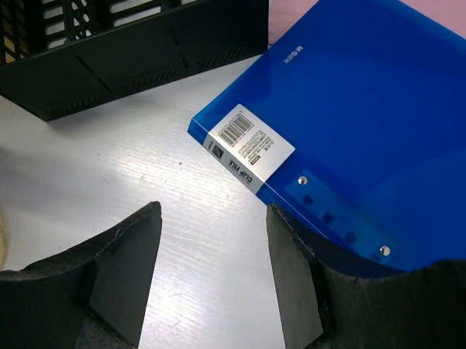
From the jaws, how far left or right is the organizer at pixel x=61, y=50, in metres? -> Estimate: 0.125 metres left.
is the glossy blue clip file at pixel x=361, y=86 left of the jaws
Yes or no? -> no
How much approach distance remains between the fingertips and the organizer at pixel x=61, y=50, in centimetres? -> Something like 14.8 centimetres.
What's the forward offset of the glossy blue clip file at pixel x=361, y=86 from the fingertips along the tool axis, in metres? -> Roughly 0.168 metres.
